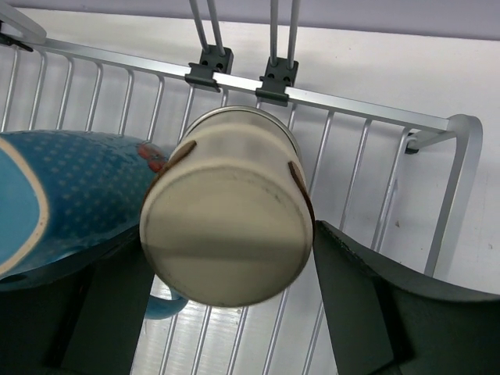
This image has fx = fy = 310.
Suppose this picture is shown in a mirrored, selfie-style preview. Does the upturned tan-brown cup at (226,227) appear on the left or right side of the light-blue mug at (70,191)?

Left.

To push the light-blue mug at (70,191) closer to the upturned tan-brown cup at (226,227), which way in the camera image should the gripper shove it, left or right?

Right.

